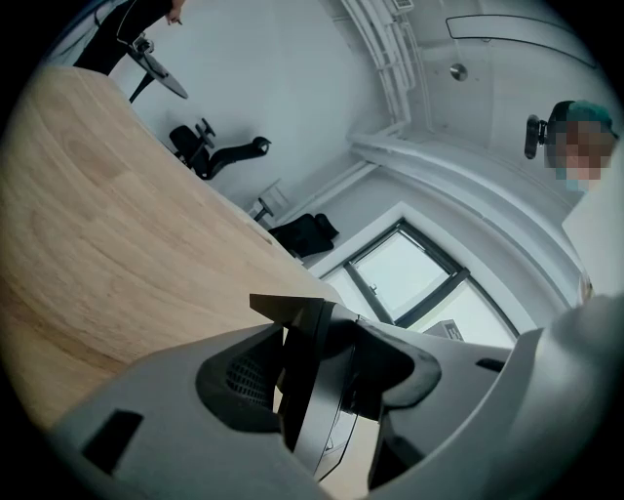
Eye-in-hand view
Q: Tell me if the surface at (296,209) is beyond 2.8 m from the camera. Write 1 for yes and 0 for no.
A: 0
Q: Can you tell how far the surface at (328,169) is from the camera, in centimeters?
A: roughly 203.0 cm
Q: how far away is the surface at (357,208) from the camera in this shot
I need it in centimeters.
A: roughly 173.5 cm
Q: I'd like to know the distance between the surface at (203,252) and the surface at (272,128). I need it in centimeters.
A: roughly 192.3 cm
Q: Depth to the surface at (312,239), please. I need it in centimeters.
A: roughly 153.4 cm
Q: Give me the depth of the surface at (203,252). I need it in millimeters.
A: roughly 195 mm
